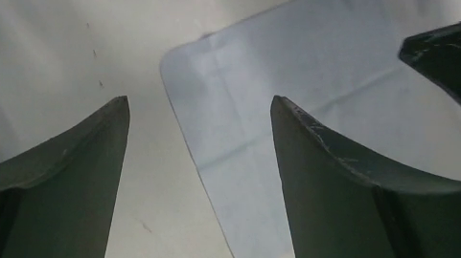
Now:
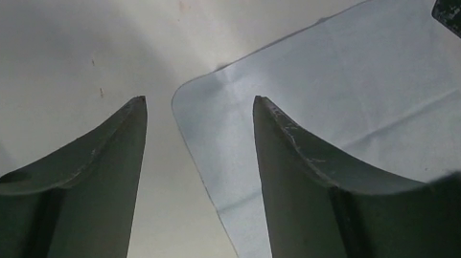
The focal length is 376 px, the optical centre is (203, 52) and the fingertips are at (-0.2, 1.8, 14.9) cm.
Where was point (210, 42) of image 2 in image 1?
[197, 12]
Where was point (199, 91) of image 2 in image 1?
[185, 56]
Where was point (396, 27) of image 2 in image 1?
[355, 9]
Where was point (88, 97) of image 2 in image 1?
[82, 58]
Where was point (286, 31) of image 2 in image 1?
[263, 6]
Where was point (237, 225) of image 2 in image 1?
[215, 182]
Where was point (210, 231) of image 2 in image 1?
[189, 187]
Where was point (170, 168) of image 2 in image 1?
[155, 127]
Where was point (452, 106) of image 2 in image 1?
[398, 79]
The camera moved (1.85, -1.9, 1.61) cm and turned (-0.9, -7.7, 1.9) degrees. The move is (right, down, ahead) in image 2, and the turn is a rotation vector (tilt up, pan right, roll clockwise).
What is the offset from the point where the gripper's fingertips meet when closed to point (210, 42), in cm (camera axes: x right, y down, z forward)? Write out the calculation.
Match in image 1: (197, 12)
Lens distortion: small
Without the rotation = (197, 12) rotated by (0.9, 7.7, -1.9) degrees = (246, 5)
Parallax in y = 5 - 42 = -37 px
Pixels from centre = 5 - 52 = -47 px
Depth = (focal length × move down - pixels from centre × move ahead) / parallax = (376 × (-1.9) - (-47) × 1.61) / (-37) = (-714.4 - (-75.67)) / (-37) = -638.73 / (-37) = 17.3 cm
Right of the camera = (x - centre x) × depth / focal length = (210 - 203) × 17.3 / 376 = 0.3 cm
Down from the camera = (y - centre y) × depth / focal length = (42 - 52) × 17.3 / 376 = -0.5 cm
Offset = (right, down, depth) - fingertips = (0.3, -0.5, 17.3) - (-0.2, 1.8, 14.9) = (0.5, -2.3, 2.4) cm
Would the fingertips close on that exact spot? no
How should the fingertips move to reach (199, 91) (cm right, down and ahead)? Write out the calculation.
Match in image 1: (185, 56)
Lens distortion: small
Without the rotation = (185, 56) rotated by (0.9, 7.7, -1.9) degrees = (236, 50)
Parallax in y = 50 - 91 = -41 px
Pixels from centre = 50 - 52 = -2 px
Depth = (focal length × move down - pixels from centre × move ahead) / parallax = (376 × (-1.9) - (-2) × 1.61) / (-41) = (-714.4 - (-3.22)) / (-41) = -711.18 / (-41) = 17.3 cm
Right of the camera = (x - centre x) × depth / focal length = (199 - 203) × 17.3 / 376 = -0.2 cm
Down from the camera = (y - centre y) × depth / focal length = (91 - 52) × 17.3 / 376 = 1.8 cm
Offset = (right, down, depth) - fingertips = (-0.2, 1.8, 17.3) - (-0.2, 1.8, 14.9) = (0.0, 0.0, 2.4) cm
Would the fingertips close on that exact spot? no
